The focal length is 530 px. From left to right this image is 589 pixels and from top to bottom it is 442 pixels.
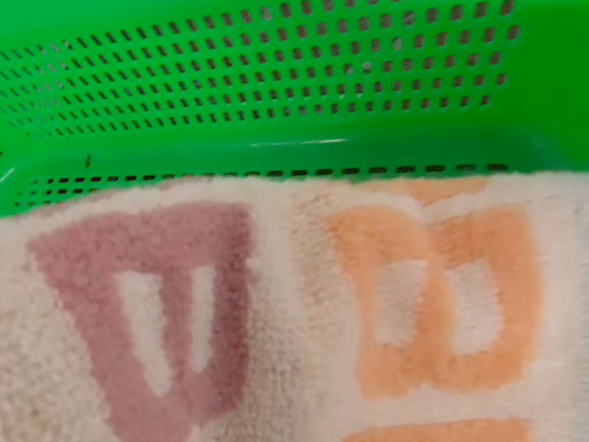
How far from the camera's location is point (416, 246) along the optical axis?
0.116m

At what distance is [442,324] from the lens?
117 mm

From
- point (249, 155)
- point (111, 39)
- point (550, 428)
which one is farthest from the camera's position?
point (249, 155)

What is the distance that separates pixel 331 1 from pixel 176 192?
14.6 cm

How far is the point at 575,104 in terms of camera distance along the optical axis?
0.235 meters

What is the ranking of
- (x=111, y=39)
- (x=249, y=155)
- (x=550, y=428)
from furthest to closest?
(x=249, y=155) > (x=111, y=39) > (x=550, y=428)

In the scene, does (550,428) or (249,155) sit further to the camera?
(249,155)

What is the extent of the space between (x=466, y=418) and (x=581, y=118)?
0.496 ft

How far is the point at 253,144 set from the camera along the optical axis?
0.934 feet

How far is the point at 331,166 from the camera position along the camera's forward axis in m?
0.277

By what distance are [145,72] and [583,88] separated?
16.5 centimetres

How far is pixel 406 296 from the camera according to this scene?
0.113 metres

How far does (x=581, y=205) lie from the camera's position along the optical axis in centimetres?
12.3

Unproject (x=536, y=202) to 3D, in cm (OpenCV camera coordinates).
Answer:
(4.5, -0.2, 12.5)

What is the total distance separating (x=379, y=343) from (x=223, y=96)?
17.8 centimetres

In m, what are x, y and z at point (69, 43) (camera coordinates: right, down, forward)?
(-0.099, -0.074, 0.233)

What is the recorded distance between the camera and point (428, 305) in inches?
4.55

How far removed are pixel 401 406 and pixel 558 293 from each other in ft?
0.119

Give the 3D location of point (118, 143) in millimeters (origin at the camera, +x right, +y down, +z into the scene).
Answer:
(-99, -41, 296)

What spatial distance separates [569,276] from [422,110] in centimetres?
14.7

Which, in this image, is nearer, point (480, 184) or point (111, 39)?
point (480, 184)

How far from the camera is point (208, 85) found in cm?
25.3

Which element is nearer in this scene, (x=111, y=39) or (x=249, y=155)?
(x=111, y=39)
